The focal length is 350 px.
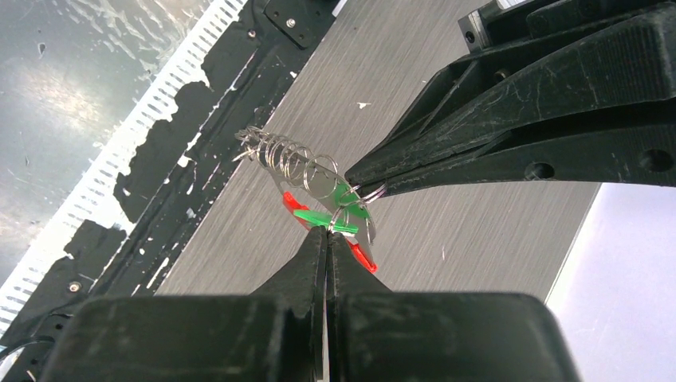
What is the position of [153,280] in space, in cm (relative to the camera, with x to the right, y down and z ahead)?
(-21.2, 10.1, 40.3)

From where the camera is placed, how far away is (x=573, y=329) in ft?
2.330

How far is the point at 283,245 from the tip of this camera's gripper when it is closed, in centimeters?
33.2

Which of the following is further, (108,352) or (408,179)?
(408,179)

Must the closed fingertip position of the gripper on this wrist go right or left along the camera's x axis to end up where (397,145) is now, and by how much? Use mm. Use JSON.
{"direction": "right", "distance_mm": 33}

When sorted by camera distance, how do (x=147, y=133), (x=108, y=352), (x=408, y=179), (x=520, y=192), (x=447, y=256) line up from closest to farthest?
(x=108, y=352), (x=408, y=179), (x=147, y=133), (x=447, y=256), (x=520, y=192)

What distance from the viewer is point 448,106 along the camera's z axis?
0.156 meters

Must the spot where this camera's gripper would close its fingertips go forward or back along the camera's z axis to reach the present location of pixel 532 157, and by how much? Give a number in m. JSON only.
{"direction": "back", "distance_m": 0.023}

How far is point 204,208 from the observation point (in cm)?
42.1

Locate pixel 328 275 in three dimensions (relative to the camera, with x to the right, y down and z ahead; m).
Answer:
(-0.002, 0.022, 0.094)

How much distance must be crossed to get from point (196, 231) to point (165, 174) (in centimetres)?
7.7

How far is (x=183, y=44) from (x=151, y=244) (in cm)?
23.3

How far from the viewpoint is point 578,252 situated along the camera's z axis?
774 millimetres

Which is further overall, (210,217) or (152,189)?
(210,217)

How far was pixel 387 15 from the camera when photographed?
1.661 feet

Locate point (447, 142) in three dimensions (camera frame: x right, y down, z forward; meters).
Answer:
(0.046, -0.021, 0.138)

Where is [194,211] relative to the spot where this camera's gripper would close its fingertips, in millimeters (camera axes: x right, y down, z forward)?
(-165, 1, 268)

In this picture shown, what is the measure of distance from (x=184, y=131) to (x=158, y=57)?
85 mm

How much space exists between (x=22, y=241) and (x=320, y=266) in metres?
0.397

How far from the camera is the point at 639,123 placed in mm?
100

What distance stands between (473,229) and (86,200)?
0.585 m

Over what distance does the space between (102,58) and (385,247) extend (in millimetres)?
438

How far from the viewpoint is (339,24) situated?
47.5cm

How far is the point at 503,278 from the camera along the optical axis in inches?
26.78

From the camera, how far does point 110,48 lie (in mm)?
361

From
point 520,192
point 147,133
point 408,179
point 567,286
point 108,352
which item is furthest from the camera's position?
point 567,286

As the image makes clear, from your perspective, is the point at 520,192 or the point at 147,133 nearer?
the point at 147,133
